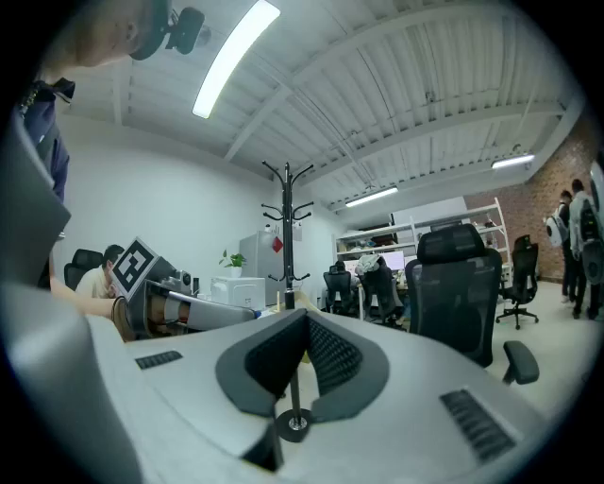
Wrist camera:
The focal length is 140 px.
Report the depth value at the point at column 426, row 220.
2.39m

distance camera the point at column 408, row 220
3.80m

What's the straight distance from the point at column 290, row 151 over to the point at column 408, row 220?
3.92m

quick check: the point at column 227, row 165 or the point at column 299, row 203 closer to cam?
The point at column 227, row 165

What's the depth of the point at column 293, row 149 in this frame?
2.03m

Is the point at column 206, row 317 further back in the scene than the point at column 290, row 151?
No

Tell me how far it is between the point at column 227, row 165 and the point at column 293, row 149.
1.04m

